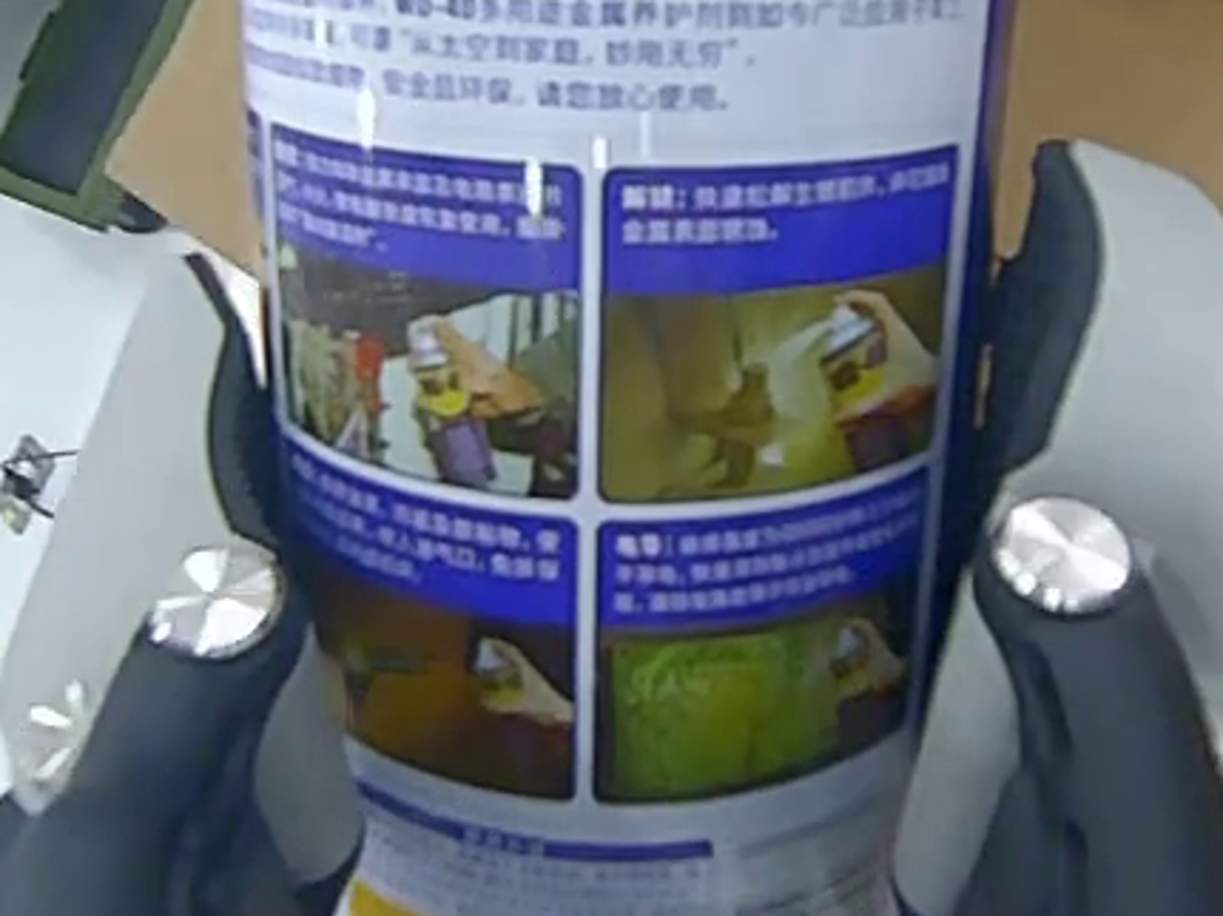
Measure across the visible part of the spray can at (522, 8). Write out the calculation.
Physical size ≈ 5.3 cm
Endpoints: (246, 8), (1005, 8)
Size in the image = 1005 - 246 = 759 px
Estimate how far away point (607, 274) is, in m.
0.088
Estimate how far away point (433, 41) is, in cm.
8.6
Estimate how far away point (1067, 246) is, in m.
0.101
